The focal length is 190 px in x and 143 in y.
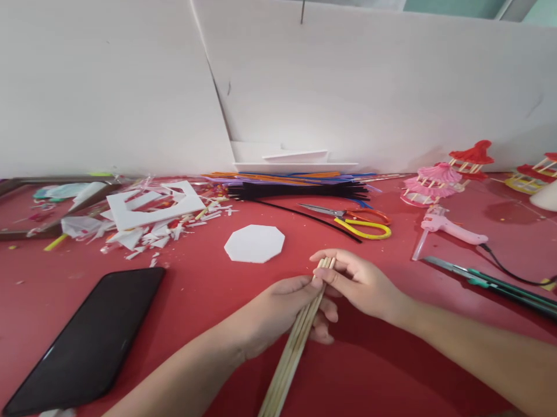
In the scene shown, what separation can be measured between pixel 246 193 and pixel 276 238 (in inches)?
6.87

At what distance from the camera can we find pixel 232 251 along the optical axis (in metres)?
0.326

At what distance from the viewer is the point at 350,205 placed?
40.8 cm

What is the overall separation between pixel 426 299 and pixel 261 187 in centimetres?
40.7

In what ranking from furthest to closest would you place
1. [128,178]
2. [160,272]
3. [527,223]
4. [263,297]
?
[128,178] > [527,223] > [160,272] > [263,297]

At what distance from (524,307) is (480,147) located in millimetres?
436

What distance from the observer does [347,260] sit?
22.8cm

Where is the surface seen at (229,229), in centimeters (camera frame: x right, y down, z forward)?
(-9.0, 5.3, 37.1)

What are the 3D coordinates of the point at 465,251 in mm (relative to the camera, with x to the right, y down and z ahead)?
(342, 107, 291)

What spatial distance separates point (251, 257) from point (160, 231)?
18.4 centimetres

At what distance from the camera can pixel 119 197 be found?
429 millimetres

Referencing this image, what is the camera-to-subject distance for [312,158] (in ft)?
1.350

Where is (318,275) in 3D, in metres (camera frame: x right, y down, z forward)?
(0.051, 0.111, 0.227)

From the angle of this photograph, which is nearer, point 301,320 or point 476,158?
point 301,320

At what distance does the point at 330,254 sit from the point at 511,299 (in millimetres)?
273

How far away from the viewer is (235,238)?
0.349 meters

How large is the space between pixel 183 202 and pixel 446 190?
0.566 metres

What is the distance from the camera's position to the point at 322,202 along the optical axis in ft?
1.383

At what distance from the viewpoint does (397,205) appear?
0.409m

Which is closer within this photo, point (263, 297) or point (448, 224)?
point (263, 297)

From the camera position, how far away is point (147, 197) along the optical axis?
1.452ft

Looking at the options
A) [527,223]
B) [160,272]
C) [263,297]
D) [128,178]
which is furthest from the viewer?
[128,178]

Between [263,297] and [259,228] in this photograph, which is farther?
[259,228]
